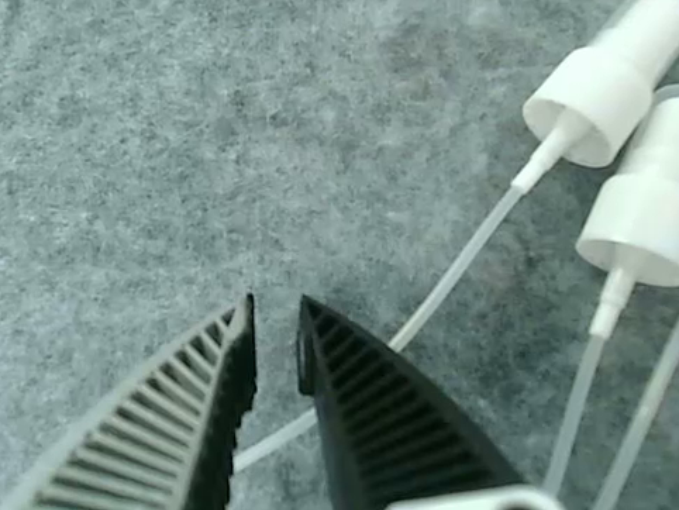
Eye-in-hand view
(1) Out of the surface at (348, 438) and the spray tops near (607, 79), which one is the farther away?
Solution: The spray tops near (607, 79) is the farther one.
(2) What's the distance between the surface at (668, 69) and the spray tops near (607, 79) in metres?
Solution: ~0.031 meters
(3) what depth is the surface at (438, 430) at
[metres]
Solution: Looks like 0.091 meters.
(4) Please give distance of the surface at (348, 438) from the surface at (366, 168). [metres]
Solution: I get 0.075 meters.
